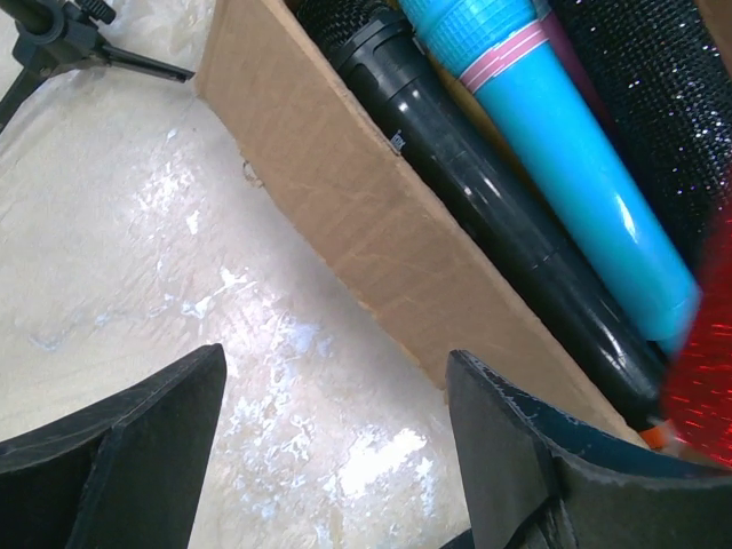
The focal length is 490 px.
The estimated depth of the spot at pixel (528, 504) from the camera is 7.8 cm.
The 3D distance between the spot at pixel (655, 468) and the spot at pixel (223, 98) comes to 18.4 cm.
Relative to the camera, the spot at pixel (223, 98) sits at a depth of 19.2 cm.
